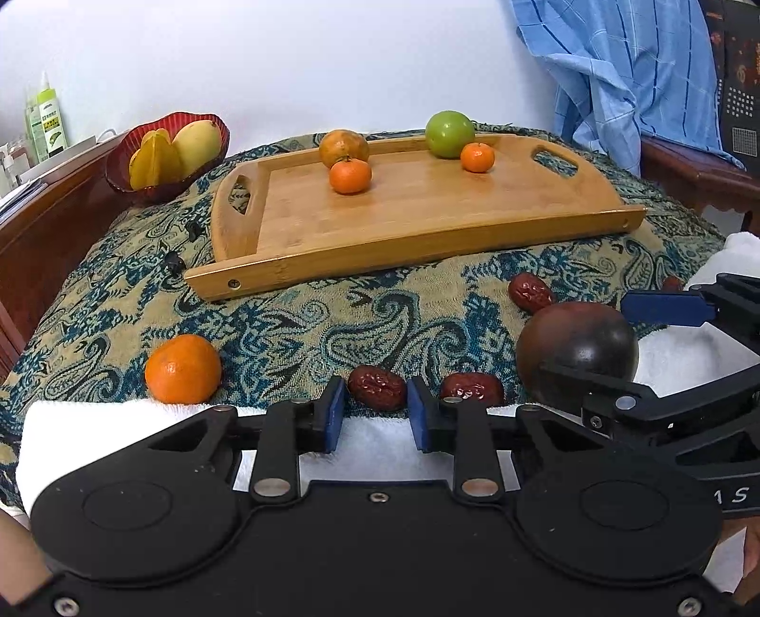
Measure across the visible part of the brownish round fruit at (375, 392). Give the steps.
Real span ≈ 1.8 cm
Endpoints: (369, 407), (385, 369)
Apparent span = sqrt((385 - 369)^2 + (407 - 369)^2) = 41 px
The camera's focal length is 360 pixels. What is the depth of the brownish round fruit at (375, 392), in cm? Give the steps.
Distance from the camera = focal length * real span / apparent span = 360 * 1.8 / 41 = 15.8 cm
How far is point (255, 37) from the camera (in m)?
0.543
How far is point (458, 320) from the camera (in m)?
0.204
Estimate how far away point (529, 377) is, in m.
0.147
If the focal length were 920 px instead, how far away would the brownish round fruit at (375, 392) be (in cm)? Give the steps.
Distance from the camera = focal length * real span / apparent span = 920 * 1.8 / 41 = 40.4 cm
